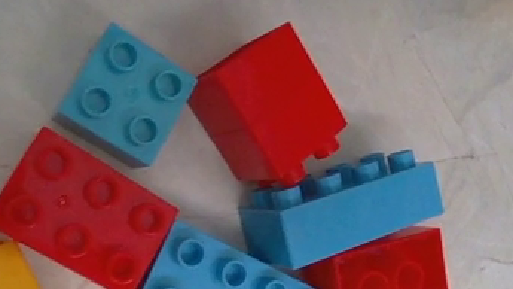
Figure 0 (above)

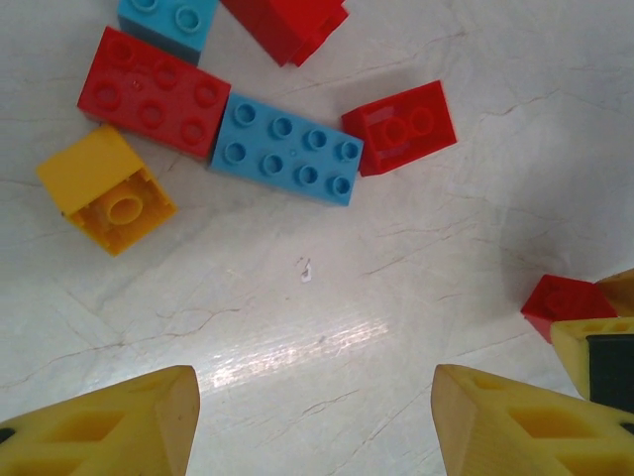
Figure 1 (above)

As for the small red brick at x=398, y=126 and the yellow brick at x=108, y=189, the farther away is the small red brick.
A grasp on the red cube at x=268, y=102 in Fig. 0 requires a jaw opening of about forty-one millimetres.
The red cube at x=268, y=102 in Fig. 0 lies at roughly one hundred seventy-eight millimetres from the camera.
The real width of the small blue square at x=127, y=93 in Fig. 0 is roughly thirty-two millimetres.
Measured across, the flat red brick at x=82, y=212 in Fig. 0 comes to thirty-two millimetres.
